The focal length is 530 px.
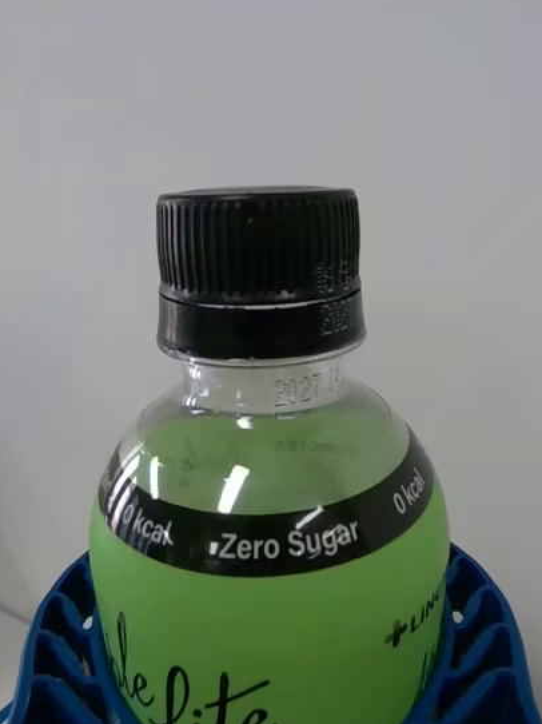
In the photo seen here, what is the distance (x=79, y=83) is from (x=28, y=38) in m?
0.058

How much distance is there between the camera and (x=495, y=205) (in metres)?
0.261

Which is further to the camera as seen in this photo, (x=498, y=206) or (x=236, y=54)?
(x=236, y=54)

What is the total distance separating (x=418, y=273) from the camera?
290 millimetres

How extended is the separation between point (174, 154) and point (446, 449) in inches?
10.37

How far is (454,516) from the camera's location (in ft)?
1.058

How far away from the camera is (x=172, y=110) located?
34.5 centimetres

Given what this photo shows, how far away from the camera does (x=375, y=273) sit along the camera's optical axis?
0.994 ft

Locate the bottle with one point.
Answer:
(268, 596)

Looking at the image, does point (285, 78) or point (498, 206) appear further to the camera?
point (285, 78)

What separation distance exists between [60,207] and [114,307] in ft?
0.312

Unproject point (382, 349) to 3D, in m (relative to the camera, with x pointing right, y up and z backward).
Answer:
(0.067, 0.008, -0.315)

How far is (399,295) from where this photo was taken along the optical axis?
0.299 m

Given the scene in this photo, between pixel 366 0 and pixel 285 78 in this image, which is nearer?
pixel 366 0

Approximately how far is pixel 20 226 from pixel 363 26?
34.8 centimetres

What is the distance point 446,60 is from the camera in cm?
25.3

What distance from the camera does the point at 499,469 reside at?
0.298 metres

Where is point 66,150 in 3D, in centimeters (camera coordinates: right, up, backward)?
(-16.1, 16.7, -40.8)
